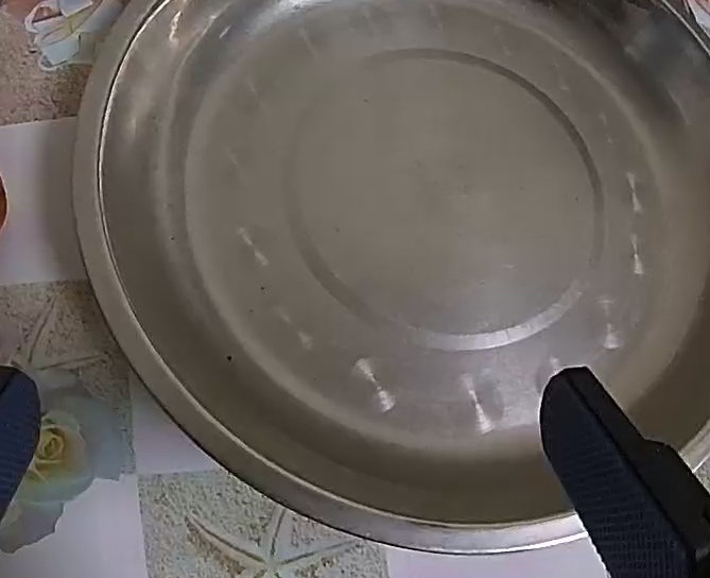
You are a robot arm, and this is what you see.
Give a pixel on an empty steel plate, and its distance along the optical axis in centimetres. (430,208), 21.2 centimeters
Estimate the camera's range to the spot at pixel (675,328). It's 20.3 centimeters away.
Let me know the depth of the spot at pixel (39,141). I'd estimate 20.2 centimeters.
